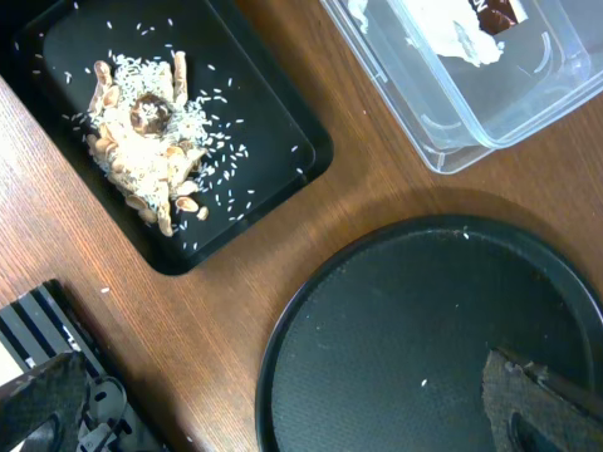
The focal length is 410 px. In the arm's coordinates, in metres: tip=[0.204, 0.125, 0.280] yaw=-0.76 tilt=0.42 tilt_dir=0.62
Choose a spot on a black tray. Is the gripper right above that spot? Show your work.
Black tray: at (20, 29)
Going straight down, the gripper lands at: (262, 250)
Offset right in the image ≈ -0.214 m
Offset up in the image ≈ 0.198 m
Image right, in the arm's axes = (cos(yaw), sin(yaw)) = (cos(-0.76), sin(-0.76)) = (0.725, -0.689)
Image up, in the arm's axes = (-sin(yaw), cos(yaw)) = (0.689, 0.725)
Move = offset right · image right + offset up · image up = -0.214 · (0.725, -0.689) + 0.198 · (0.689, 0.725) = (-0.019, 0.291) m
Target = tip + move = (0.204, 0.125) + (-0.019, 0.291) = (0.185, 0.416) m
Distance to move = √((-0.019)² + 0.291²) = 0.292 m
Lined up (within 0.02 m)? 0.292 ≥ 0.02, so no
